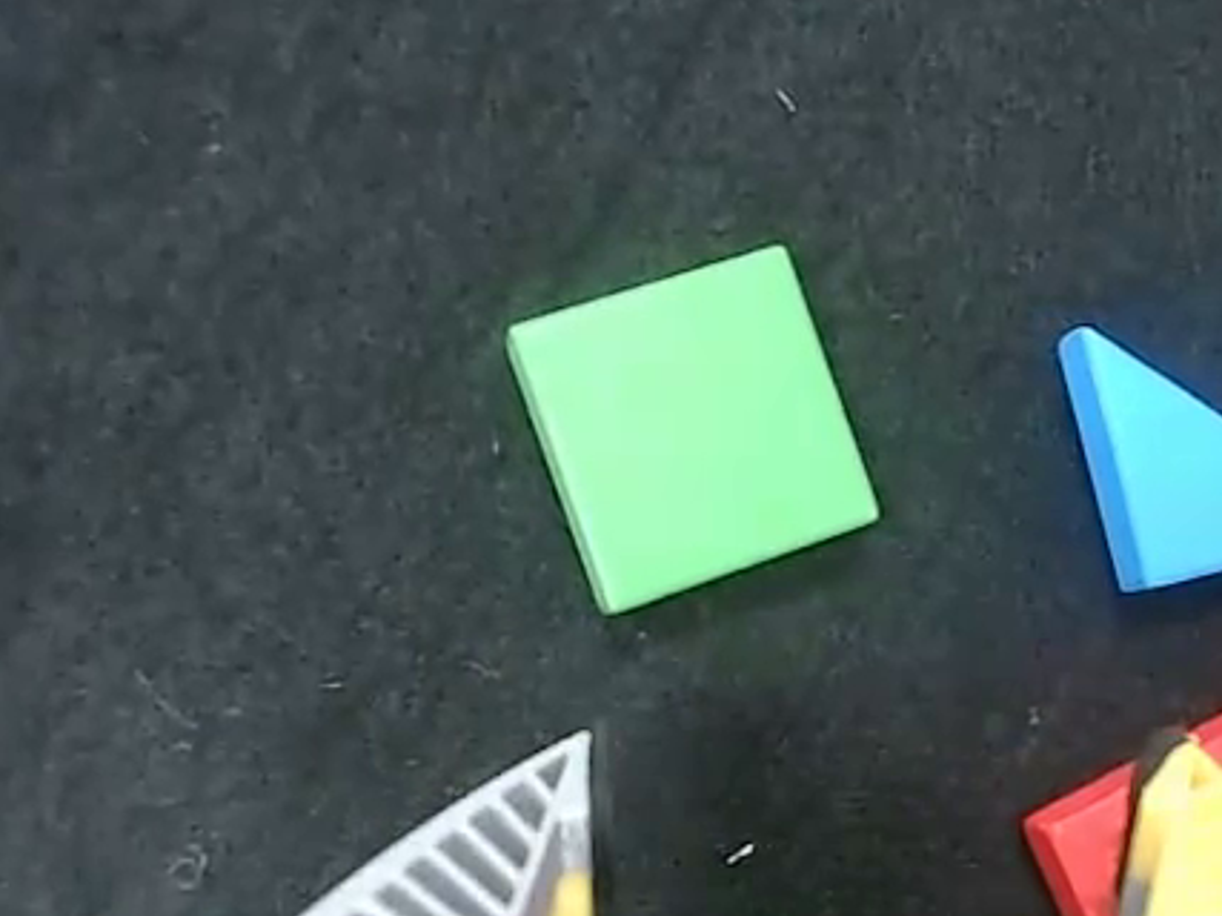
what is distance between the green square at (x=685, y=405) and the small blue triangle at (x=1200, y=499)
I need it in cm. approx 6.7 cm
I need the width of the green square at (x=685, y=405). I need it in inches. roughly 1.4 in
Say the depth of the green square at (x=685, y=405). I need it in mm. Its depth is about 152 mm.
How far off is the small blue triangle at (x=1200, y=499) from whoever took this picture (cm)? It's roughly 16.4 cm from the lens.
